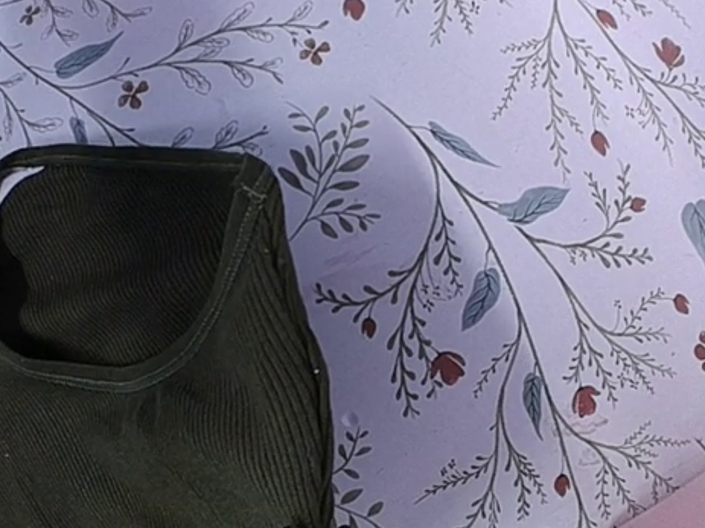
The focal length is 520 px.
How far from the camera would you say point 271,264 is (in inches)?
6.16

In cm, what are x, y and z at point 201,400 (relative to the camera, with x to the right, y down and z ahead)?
(-4.7, 4.3, 15.5)

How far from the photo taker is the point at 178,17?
0.196m

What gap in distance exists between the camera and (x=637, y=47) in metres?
0.190

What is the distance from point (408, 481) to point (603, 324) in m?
0.090

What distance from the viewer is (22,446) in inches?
6.37

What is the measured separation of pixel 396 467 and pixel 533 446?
4.9 cm

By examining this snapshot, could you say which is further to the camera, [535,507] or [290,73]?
[290,73]

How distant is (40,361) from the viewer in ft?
0.546

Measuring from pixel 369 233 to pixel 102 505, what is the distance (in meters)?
0.138

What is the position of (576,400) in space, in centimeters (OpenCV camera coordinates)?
(8.1, 4.8, 17.0)

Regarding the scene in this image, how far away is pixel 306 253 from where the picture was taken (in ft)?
0.590

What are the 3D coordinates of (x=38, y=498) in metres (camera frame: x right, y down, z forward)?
(-0.118, 0.090, 0.158)

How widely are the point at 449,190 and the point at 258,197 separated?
68 mm

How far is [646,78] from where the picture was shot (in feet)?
0.615

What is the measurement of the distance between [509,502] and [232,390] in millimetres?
105

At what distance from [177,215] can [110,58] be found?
8.5 centimetres

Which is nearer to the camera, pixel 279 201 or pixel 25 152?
pixel 279 201

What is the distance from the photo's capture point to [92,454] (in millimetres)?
160

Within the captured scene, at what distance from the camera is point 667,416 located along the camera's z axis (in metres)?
0.168
